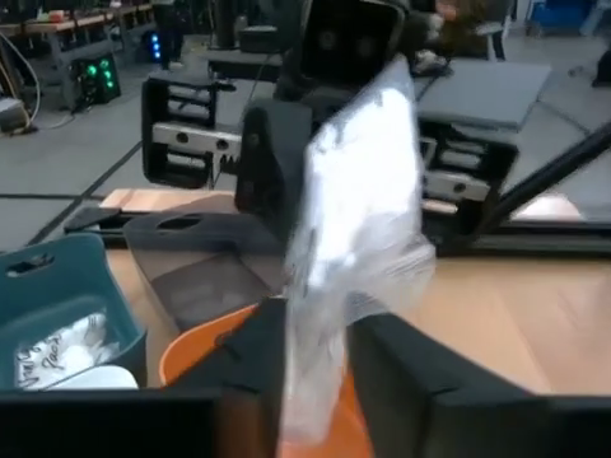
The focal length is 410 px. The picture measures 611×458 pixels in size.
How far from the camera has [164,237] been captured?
489mm

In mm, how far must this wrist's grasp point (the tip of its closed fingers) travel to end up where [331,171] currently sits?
36

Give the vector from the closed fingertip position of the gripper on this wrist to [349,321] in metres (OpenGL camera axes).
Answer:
(0.008, -0.002, 0.010)

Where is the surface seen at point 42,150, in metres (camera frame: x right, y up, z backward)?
(-2.087, 0.623, -3.113)

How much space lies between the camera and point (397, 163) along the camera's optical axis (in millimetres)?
110

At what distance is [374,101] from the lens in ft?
0.385

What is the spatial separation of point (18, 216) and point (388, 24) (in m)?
2.648

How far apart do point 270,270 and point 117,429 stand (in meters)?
0.443

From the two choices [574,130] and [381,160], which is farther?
[574,130]

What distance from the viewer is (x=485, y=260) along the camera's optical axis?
0.522 metres

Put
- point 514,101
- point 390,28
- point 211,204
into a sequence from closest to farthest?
1. point 390,28
2. point 211,204
3. point 514,101

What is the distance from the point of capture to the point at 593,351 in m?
0.397

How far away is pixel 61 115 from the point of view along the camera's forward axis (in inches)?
153.66

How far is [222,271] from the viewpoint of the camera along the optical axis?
474 millimetres

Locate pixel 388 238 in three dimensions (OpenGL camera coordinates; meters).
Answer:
(0.021, -0.002, -0.106)

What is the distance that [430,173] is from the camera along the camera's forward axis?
0.712 ft

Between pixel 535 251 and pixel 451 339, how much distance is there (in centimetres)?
19.6

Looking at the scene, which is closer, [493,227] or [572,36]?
[493,227]

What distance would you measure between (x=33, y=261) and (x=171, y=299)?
0.480ft

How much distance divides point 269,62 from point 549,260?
73.2cm

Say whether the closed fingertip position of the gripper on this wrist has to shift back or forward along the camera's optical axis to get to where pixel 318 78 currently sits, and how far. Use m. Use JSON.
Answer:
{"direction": "forward", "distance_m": 0.104}

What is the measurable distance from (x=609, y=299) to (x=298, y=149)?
1.474ft

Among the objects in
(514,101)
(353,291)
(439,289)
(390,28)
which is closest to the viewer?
(353,291)

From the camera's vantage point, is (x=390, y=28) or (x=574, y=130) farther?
(x=574, y=130)

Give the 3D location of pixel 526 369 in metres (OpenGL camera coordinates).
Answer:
(0.196, -0.125, -0.378)

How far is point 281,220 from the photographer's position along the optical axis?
164mm

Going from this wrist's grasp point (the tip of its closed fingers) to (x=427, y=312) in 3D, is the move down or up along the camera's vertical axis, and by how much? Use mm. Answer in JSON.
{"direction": "down", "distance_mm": 67}
